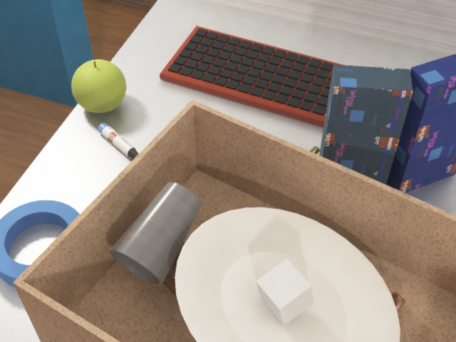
Could you work out the distance between the block at (285, 291) and the box at (427, 128)? Use mm. Answer in JSON.
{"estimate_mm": 274}
How far is the keyboard at (253, 74) from the marker at (117, 140)? Use mm. Answer in JSON.
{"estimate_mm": 230}
What depth would a depth sensor at the camera report for the keyboard at (253, 74)? Use mm. Answer in JSON.
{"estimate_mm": 967}
Less than 300 millimeters from the camera: is that where the block at (285, 291) is? Answer in JSON.
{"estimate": false}
Is the box at (427, 128) nearer than 1200 millimeters to the camera or not? Answer in JSON.
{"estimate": true}
Camera-to-marker at (117, 140) range? Use mm. Answer in JSON.
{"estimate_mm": 880}
Of the point at (454, 222) and the point at (42, 89), which one is farther from the camera? Answer in JSON.
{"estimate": "point at (42, 89)"}
Estimate how far from the lens the point at (299, 323) is. Use mm. Answer in JSON.
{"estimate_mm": 655}
